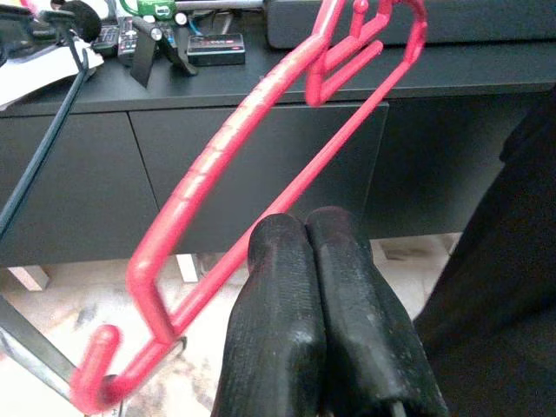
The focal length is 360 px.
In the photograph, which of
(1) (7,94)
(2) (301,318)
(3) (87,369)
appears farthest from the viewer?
(1) (7,94)

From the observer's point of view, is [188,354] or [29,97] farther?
[188,354]

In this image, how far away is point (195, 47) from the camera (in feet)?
1.718

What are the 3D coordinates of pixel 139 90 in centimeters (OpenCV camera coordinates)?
(-19.2, -15.9, 47.8)

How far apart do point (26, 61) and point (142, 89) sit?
0.145m

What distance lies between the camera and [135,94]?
469 mm

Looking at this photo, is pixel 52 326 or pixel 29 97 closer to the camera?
pixel 29 97

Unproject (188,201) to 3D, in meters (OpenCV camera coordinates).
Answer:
(-0.024, -0.002, 0.090)

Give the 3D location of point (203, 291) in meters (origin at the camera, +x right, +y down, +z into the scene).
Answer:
(-0.024, 0.026, 0.108)

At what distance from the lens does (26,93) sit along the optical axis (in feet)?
1.440

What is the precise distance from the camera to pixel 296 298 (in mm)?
62

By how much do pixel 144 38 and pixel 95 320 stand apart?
0.648 meters

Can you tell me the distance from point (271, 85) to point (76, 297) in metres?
0.938

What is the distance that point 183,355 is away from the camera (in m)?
0.759

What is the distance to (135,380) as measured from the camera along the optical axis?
98mm

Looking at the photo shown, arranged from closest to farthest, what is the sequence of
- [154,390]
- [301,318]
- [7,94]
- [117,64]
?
[301,318] → [7,94] → [117,64] → [154,390]

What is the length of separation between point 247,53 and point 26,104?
1.048ft

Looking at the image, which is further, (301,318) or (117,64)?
(117,64)

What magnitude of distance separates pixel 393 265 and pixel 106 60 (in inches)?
29.77

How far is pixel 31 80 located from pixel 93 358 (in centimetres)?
48.8

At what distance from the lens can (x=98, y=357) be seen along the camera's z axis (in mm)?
86

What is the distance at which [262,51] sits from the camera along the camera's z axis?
57.4 cm

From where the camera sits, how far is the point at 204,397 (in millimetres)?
703
